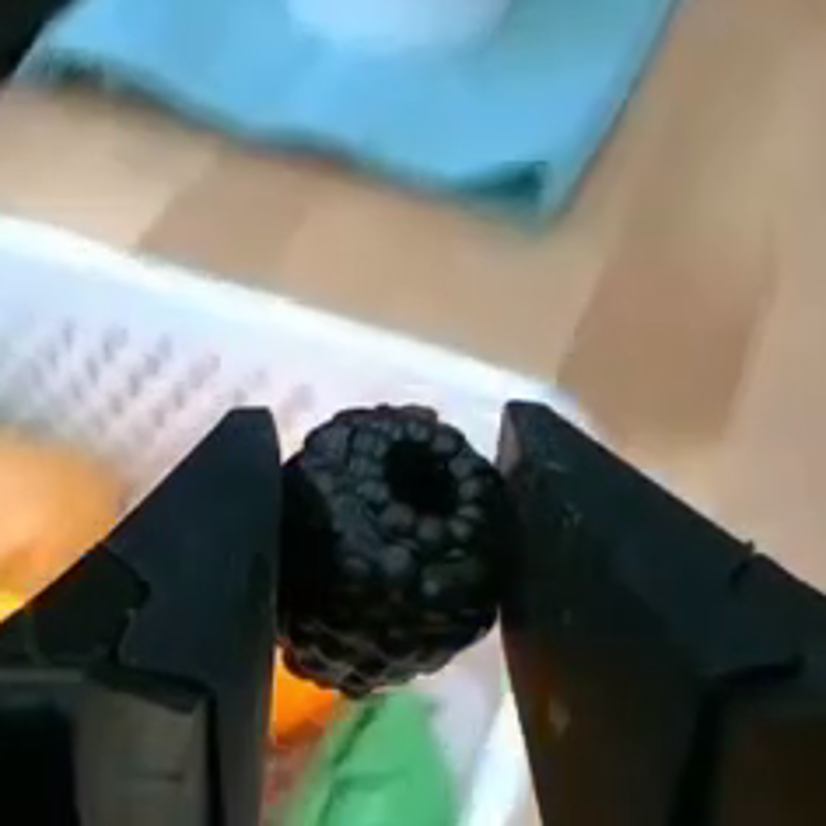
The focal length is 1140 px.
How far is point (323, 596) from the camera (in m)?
0.094
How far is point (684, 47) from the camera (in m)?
0.433
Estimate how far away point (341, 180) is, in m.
0.385
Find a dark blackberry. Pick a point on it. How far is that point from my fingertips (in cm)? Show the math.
Where the fingertips would meet: at (392, 468), depth ≈ 11.0 cm
Dark blackberry: at (390, 547), depth ≈ 9.2 cm
Forward = object depth − fingertip depth = 9.2 − 11.0 = -1.8 cm
Right of the fingertips ≈ -0.2 cm
Down from the fingertips ≈ 0.4 cm
Total distance = √(forward² + right² + down²) = √((-1.8)² + (-0.2)² + 0.4²) = 1.9 cm
